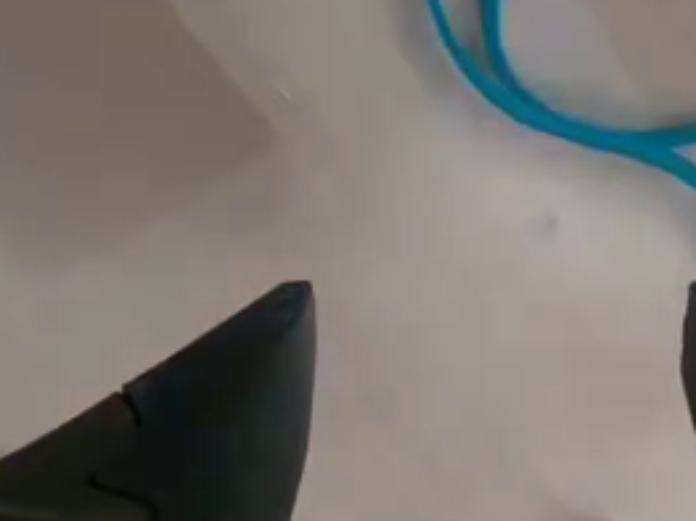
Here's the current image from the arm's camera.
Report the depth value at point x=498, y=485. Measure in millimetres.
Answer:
159
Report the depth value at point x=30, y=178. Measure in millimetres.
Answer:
120
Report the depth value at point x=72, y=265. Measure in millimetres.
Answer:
129
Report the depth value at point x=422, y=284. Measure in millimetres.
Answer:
131
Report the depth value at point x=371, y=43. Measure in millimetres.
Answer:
107
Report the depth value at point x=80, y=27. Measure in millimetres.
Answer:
106
